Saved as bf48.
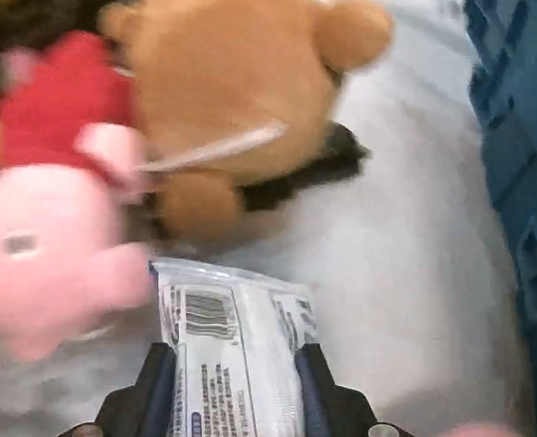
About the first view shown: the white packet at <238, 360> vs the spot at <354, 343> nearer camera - the white packet at <238, 360>
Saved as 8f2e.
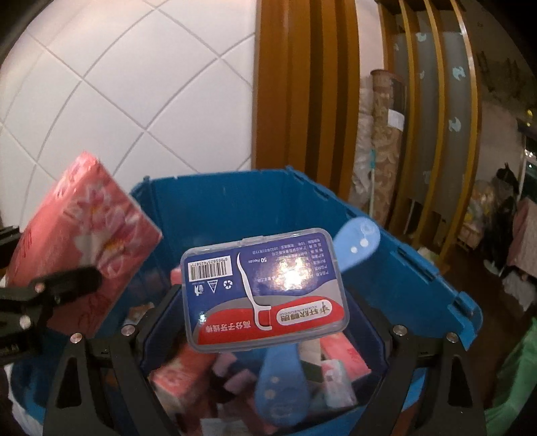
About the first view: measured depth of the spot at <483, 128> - 25.1 centimetres
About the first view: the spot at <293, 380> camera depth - 10.4 centimetres
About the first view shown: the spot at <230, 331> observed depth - 11.3 centimetres
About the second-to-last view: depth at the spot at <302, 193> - 24.3 centimetres
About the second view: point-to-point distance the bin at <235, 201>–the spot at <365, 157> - 72.1 centimetres
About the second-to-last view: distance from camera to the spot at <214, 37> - 16.5 centimetres
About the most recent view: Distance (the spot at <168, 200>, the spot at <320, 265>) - 51.8 centimetres
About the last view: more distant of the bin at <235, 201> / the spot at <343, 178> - the spot at <343, 178>
